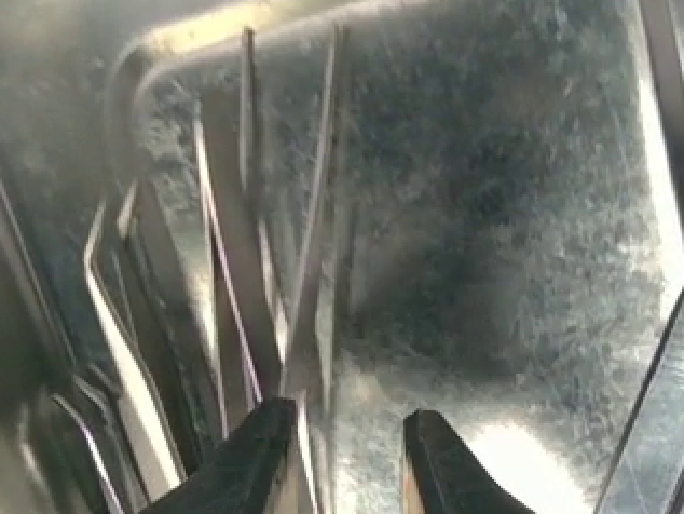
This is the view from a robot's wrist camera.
Q1. Quick one: depth of the surface at 20,502? Measure in mm.
A1. 169mm

Q2. What's the distance between the surface at 469,212 and the surface at 80,37? Measure in mm.
A2. 76mm

Q3. What is the depth value of the surface at 529,63? Measure in mm.
A3. 153mm

Q4. Estimate the distance from the camera to the surface at 469,212. Measure in mm.
A4. 161mm

